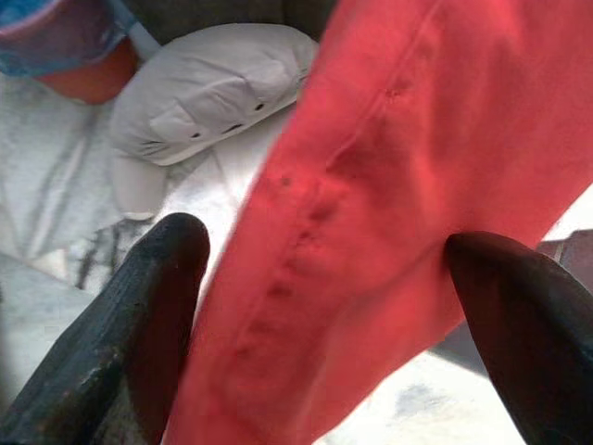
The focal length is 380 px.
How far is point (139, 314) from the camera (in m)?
0.060
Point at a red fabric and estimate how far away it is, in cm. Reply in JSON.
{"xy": [441, 122], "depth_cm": 7.7}
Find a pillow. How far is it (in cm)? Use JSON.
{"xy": [219, 79], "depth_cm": 54.0}
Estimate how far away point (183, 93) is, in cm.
54.0
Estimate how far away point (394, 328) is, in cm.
10.1
